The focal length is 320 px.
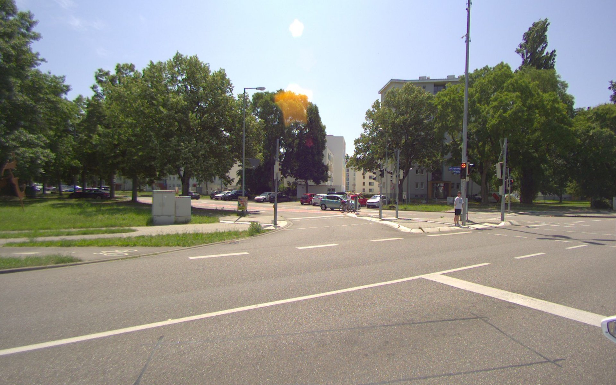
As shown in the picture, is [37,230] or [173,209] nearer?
[37,230]

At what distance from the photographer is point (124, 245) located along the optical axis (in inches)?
350

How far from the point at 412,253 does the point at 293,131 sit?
55.9 meters

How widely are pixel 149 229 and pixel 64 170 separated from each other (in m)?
44.2

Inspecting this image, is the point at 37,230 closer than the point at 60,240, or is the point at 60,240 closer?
the point at 60,240

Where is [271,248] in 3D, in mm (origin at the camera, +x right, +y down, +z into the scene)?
(-1054, 1394, 8541)

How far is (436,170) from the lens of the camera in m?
63.9

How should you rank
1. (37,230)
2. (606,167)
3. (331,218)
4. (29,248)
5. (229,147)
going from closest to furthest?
(29,248) → (37,230) → (331,218) → (229,147) → (606,167)

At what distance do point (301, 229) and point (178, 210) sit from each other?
7328 millimetres

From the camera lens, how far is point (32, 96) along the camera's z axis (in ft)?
101

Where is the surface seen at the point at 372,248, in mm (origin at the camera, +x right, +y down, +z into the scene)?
(1728, 1432, 8759)

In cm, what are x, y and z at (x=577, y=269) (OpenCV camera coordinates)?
(542, 144, 640)

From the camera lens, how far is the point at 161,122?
22.8 meters

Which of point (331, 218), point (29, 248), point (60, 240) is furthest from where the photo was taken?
point (331, 218)

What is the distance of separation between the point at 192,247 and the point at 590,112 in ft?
150

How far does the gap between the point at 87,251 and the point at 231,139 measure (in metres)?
20.2

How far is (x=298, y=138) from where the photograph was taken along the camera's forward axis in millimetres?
63215

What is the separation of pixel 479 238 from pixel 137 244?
11.0 metres

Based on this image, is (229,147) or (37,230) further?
(229,147)

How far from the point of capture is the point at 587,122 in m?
34.9

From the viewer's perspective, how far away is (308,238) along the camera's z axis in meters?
10.5

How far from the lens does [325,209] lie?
89.8 ft

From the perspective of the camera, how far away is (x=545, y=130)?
3497 cm
